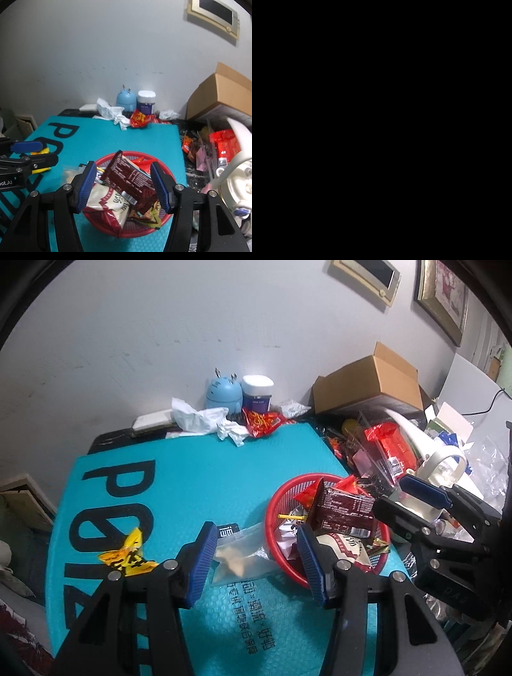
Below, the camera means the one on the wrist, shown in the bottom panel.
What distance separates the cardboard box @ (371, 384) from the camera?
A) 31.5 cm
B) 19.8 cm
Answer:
A
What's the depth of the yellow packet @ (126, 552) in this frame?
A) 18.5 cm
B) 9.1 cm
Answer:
A
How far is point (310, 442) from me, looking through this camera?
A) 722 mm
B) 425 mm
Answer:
B
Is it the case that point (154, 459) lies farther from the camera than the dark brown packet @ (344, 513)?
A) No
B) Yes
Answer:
B
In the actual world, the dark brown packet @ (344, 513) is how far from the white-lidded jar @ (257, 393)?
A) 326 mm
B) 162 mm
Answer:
A
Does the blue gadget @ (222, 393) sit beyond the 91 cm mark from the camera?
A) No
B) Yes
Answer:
A
